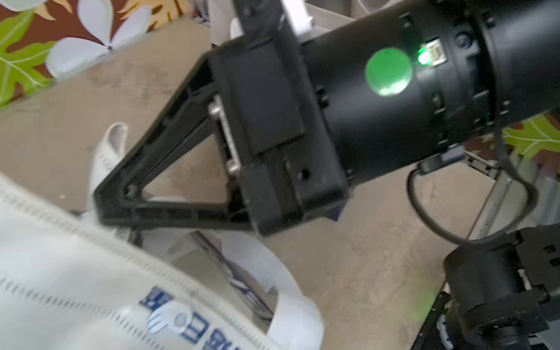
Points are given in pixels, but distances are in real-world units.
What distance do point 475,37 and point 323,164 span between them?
66 millimetres

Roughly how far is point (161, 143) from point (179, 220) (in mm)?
31

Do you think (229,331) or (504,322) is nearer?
(229,331)

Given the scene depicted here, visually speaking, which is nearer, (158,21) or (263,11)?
(263,11)

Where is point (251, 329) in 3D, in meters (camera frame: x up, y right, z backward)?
(-0.050, -0.009, -0.132)

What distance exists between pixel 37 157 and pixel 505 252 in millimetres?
634

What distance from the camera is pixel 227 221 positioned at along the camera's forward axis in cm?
13.5

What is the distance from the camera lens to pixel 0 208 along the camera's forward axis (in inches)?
4.77

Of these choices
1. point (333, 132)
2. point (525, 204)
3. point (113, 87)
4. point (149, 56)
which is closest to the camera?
point (333, 132)

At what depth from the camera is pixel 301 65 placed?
0.102 metres

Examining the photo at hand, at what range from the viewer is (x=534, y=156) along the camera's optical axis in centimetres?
53.9

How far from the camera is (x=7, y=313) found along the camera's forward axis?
12.1 centimetres

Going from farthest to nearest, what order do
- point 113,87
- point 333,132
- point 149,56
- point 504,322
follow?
point 149,56 > point 113,87 > point 504,322 > point 333,132

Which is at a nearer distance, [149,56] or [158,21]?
[149,56]

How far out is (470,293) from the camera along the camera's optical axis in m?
0.302

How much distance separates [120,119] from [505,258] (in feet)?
1.941

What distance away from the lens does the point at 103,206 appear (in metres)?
0.161

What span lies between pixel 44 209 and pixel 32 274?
1.8 centimetres

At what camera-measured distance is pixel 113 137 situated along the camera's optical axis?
0.582 feet

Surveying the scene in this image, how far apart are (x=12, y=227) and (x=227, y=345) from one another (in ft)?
0.242

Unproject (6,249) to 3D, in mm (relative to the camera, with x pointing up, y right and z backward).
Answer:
(-20, -79, -121)

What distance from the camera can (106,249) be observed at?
13.0 centimetres

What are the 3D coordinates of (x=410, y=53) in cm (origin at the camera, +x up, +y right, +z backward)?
(3.7, 4.3, -11.5)
